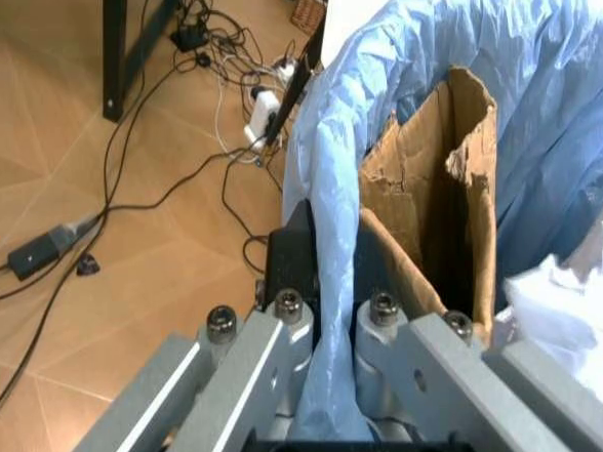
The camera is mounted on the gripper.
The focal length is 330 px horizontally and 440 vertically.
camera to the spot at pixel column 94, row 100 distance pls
112.5 cm
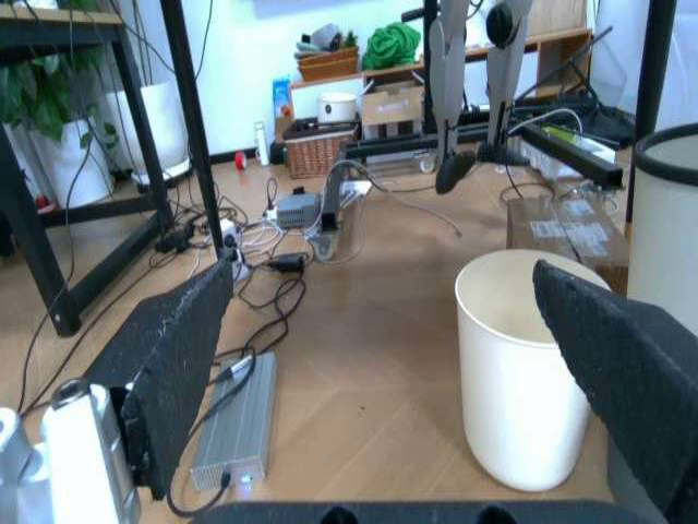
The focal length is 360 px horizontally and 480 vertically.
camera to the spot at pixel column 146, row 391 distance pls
7.0 cm
